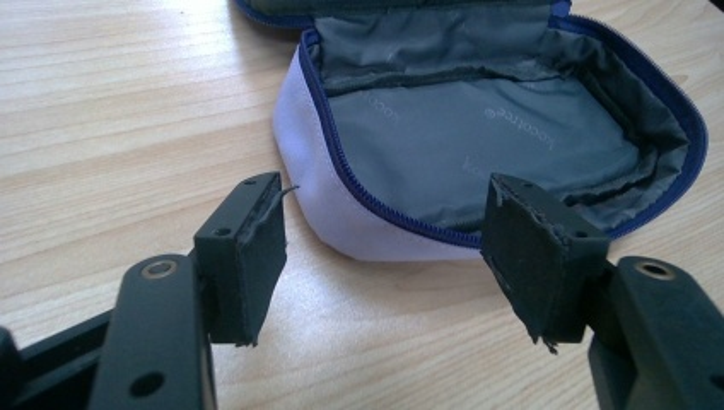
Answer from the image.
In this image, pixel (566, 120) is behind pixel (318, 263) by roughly 7 cm.
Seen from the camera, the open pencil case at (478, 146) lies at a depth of 20 cm.
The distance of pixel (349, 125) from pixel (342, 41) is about 5 cm.
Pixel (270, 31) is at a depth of 22 cm.
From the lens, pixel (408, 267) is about 16 cm away.
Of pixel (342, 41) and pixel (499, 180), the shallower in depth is pixel (499, 180).
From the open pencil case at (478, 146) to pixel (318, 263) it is 11 cm.
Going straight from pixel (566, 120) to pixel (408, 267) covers 14 cm.
